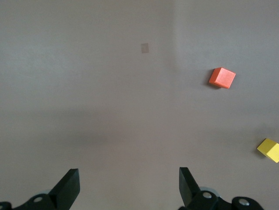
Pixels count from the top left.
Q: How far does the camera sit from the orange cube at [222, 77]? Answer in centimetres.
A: 49.8 cm.
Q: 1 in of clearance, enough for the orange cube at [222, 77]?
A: No.
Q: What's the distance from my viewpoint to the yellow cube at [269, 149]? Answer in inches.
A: 21.1 in.
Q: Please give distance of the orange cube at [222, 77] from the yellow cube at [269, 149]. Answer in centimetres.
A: 28.4 cm.
